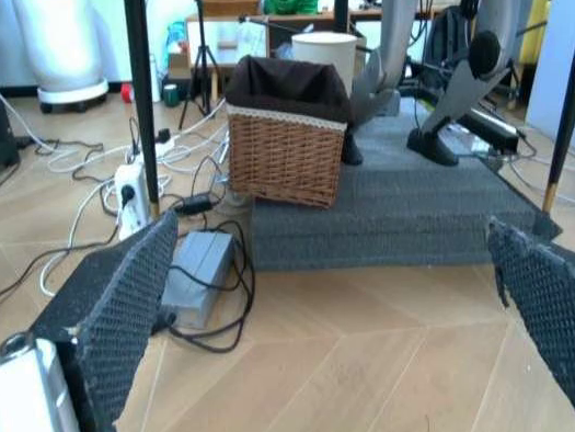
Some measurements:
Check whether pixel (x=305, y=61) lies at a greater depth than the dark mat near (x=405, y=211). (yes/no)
Yes

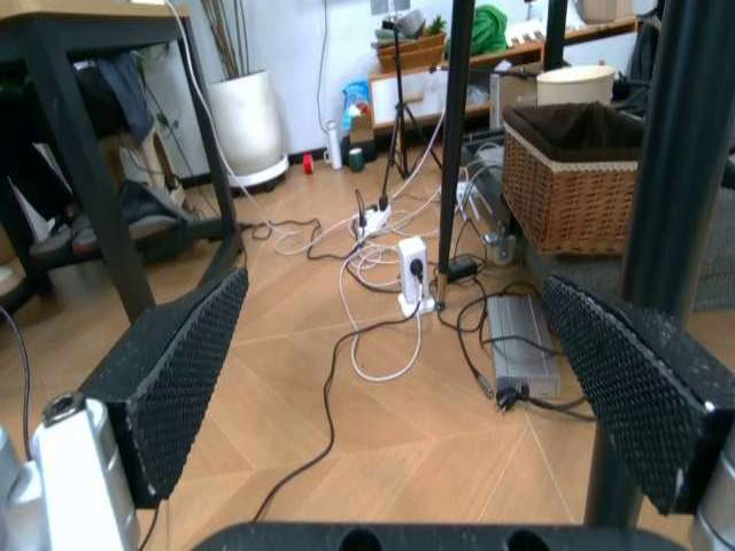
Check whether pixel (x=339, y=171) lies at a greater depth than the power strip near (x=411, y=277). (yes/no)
Yes

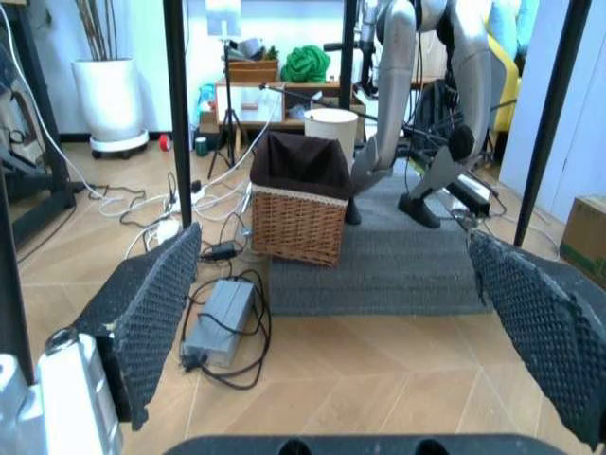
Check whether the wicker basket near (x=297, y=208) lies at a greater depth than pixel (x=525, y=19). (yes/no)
No

